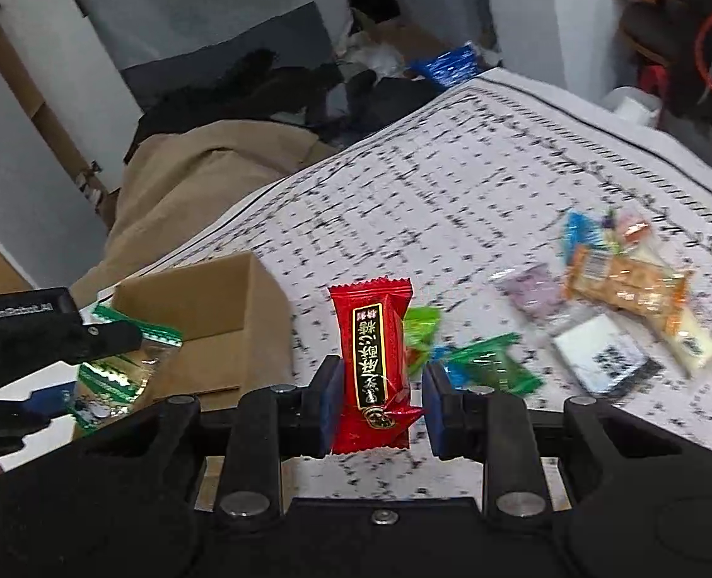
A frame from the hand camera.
- Compare the depth of the green biscuit pack at column 119, row 375 and the box at column 220, row 319. Which is farther?
- the box
- Tell me: the red candy packet at column 374, row 362 or the spot at pixel column 61, row 113, which is nearer the camera?
- the red candy packet at column 374, row 362
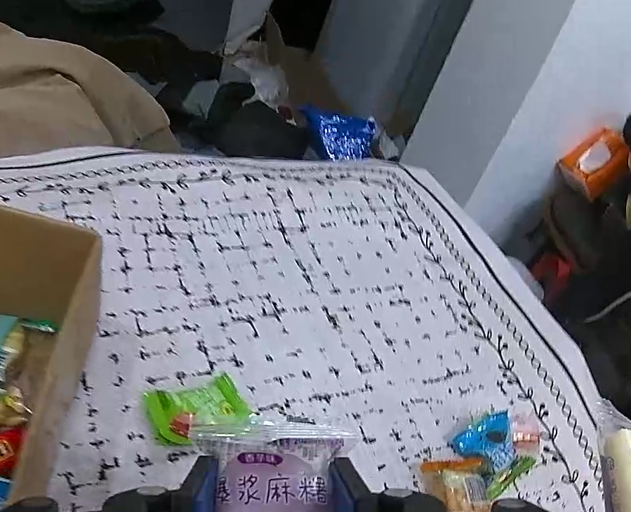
- Compare the depth of the black-and-white patterned cloth at column 282, row 271 and the blue packet at column 481, row 437. Which is farther?
- the black-and-white patterned cloth
- Tell me: the tan blanket at column 2, row 95 or the open cardboard box at column 71, row 324, which is nearer the camera?
- the open cardboard box
